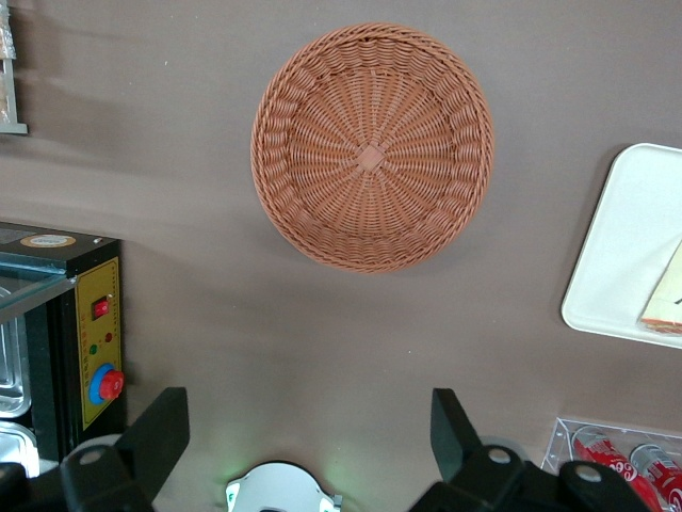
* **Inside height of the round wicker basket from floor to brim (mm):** 45 mm
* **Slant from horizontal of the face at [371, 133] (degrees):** 4 deg
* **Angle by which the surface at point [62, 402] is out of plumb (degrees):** 65 deg
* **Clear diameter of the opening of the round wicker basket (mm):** 267 mm
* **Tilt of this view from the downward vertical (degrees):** 17 deg
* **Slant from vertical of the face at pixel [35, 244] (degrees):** 0 deg
